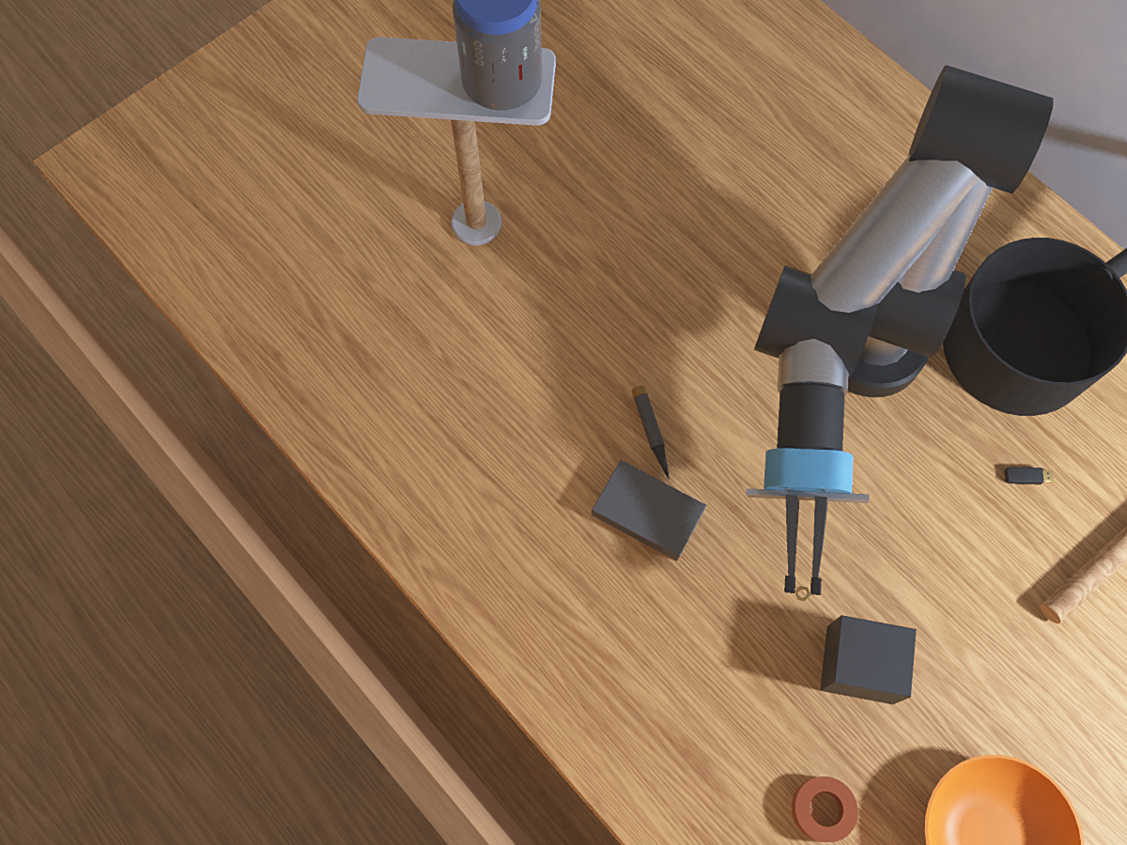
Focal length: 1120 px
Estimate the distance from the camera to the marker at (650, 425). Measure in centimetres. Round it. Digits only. 120
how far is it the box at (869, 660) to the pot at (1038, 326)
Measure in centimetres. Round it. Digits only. 45
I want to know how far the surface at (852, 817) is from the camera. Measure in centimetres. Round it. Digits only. 106
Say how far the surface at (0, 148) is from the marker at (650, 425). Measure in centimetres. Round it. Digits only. 181
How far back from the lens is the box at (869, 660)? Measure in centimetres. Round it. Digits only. 107
